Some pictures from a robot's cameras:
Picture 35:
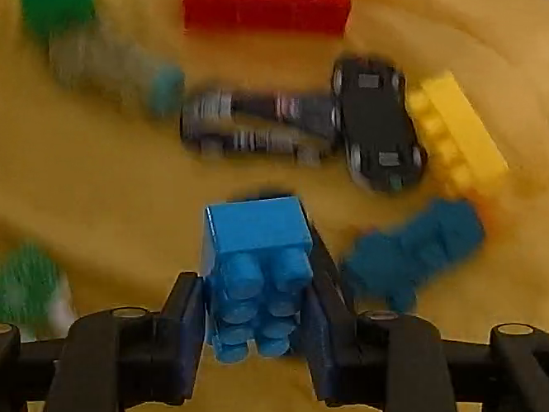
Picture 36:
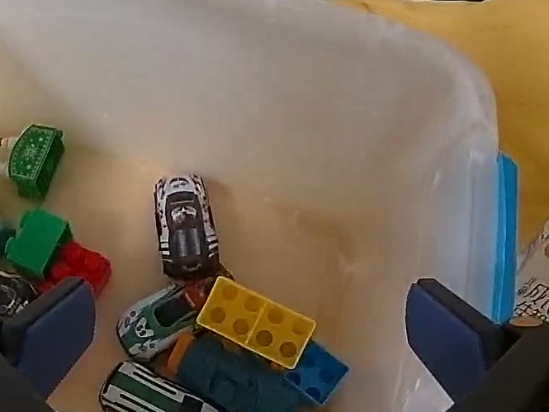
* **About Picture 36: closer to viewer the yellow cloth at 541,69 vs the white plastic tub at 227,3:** the white plastic tub
